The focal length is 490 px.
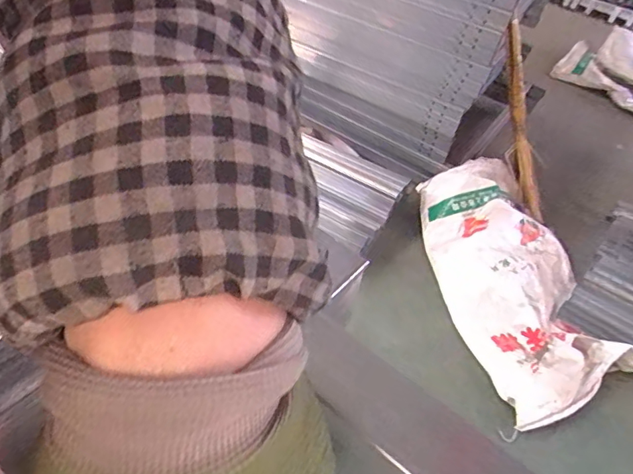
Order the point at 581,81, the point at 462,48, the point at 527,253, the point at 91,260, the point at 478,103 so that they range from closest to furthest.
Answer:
the point at 91,260 < the point at 462,48 < the point at 527,253 < the point at 478,103 < the point at 581,81

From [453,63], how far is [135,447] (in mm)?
1404

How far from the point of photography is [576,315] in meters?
1.466

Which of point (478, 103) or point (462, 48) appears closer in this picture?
point (462, 48)

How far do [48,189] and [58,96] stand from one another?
0.024 metres

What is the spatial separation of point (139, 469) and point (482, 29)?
1355mm

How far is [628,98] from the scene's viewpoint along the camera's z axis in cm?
227.3

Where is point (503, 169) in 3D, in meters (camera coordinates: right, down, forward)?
(0.572, -0.209, 1.537)

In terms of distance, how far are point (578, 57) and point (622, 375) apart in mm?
1636

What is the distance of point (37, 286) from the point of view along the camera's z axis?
0.326 ft

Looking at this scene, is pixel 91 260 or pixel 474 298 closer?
pixel 91 260

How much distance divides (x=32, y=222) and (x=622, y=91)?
2.659 metres

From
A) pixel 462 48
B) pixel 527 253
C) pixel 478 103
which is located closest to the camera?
pixel 462 48

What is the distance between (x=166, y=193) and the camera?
4.05 inches

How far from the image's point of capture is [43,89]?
0.112m

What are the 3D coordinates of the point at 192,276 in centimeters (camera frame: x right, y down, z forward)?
(-2.8, 0.9, 10.6)

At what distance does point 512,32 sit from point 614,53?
120.6 centimetres

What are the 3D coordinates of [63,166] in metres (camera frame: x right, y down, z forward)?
(-0.056, -0.016, 0.104)

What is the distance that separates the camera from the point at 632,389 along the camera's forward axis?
1.360 m

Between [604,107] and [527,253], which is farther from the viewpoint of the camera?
[604,107]

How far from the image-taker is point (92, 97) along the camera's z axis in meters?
0.110

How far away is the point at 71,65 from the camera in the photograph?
111mm

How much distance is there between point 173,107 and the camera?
109mm
